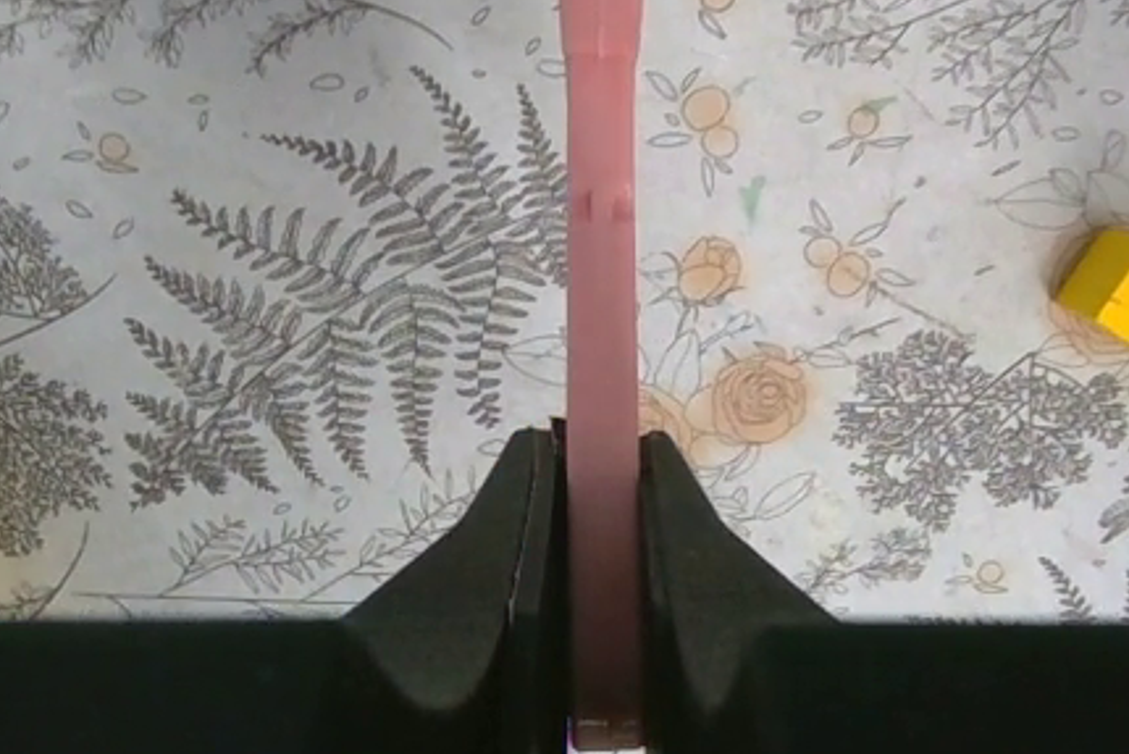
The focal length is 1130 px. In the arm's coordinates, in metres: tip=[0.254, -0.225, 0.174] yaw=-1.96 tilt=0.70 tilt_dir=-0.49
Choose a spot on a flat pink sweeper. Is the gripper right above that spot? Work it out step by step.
Flat pink sweeper: at (597, 51)
Where the gripper would land: (561, 262)
Offset right in the image ≈ -0.002 m
Offset up in the image ≈ 0.050 m
Image right, in the arm's axes = (cos(yaw), sin(yaw)) = (cos(-1.96), sin(-1.96)) = (-0.379, -0.925)
Image up, in the arm's axes = (-sin(yaw), cos(yaw)) = (0.925, -0.379)
Move = offset right × image right + offset up × image up = -0.002 × (-0.379, -0.925) + 0.050 × (0.925, -0.379) = (0.047, -0.017) m
New position = tip + move = (0.254, -0.225) + (0.047, -0.017) = (0.301, -0.242) m
Length of the move = √(0.047² + (-0.017)²) = 0.050 m
Lined up (within 0.02 m)? 0.050 ≥ 0.02, so no
